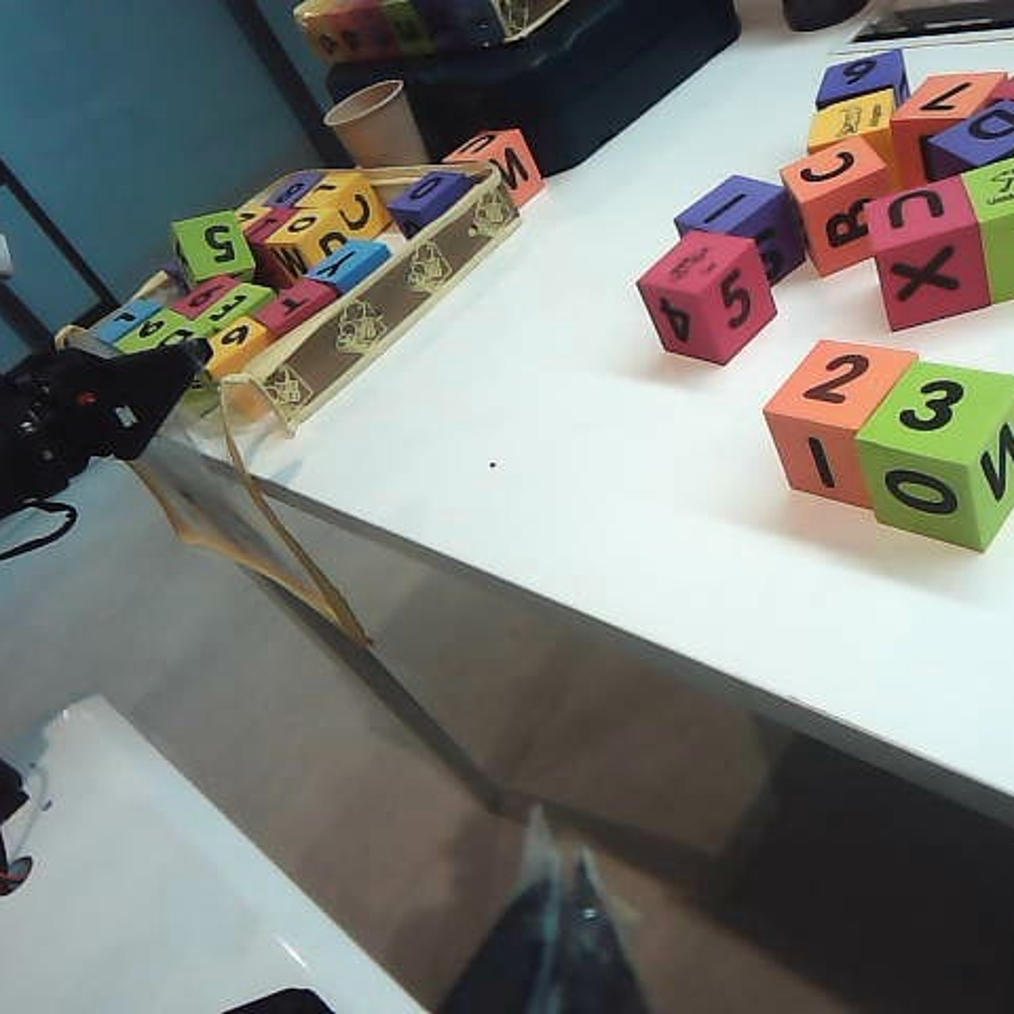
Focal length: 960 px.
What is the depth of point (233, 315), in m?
0.720
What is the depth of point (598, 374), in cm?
58.0
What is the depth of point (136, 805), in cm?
46.1
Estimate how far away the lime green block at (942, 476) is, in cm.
38.6
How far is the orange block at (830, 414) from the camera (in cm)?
42.8
